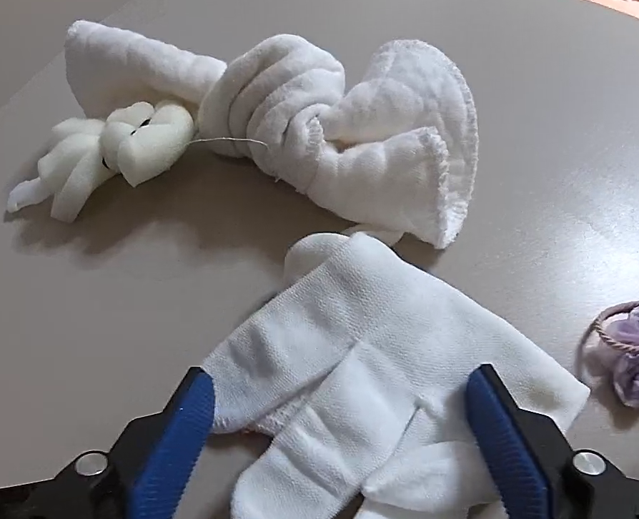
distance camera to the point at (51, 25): 0.285m
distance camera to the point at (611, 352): 0.124m
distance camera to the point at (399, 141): 0.138m
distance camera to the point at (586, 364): 0.123m
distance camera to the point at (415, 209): 0.135m
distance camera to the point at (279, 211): 0.169m
